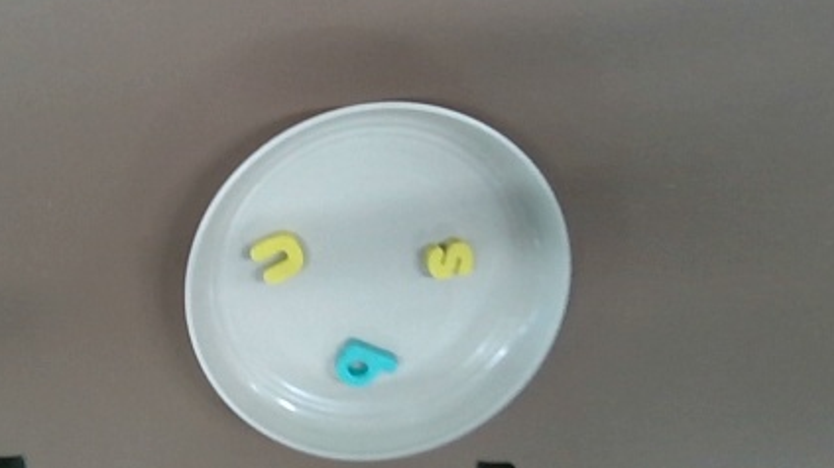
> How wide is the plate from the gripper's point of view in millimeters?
198
